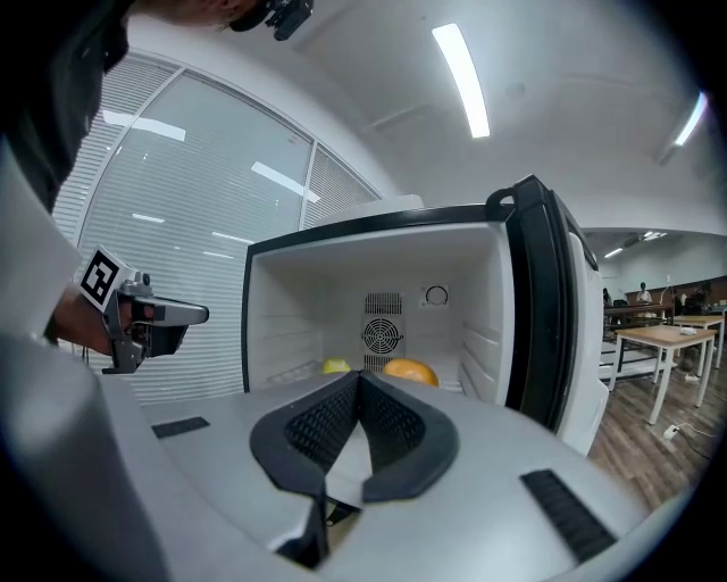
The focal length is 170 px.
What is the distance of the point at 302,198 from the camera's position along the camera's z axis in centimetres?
102.8

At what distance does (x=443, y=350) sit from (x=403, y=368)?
0.136 m

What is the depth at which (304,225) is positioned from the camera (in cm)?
104.5

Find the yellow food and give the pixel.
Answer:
(335, 367)

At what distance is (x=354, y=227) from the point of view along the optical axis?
0.671ft

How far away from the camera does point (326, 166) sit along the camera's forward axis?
1.210 meters

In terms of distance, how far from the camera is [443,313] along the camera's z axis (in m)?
0.343

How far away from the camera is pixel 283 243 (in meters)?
0.251

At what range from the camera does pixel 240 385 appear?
0.683 metres

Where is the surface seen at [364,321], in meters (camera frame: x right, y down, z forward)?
(0.001, 0.077, 0.408)

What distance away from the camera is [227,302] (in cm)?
68.1

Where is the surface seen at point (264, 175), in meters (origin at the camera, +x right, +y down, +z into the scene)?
(-0.571, -0.652, 0.802)

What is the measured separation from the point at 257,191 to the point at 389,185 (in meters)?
1.719

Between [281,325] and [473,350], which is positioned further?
[281,325]

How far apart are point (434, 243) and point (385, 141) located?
105.16 inches

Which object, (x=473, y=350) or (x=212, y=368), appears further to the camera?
(x=212, y=368)

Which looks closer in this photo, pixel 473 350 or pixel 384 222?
pixel 384 222

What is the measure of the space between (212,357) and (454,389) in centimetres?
92.3
